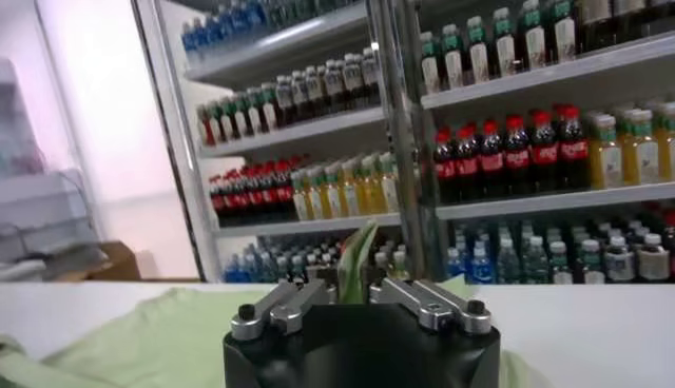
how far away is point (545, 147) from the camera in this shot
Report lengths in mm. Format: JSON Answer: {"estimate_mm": 982}
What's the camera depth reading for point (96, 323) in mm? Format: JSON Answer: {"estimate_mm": 565}
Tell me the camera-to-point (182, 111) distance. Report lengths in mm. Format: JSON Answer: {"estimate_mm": 2266}
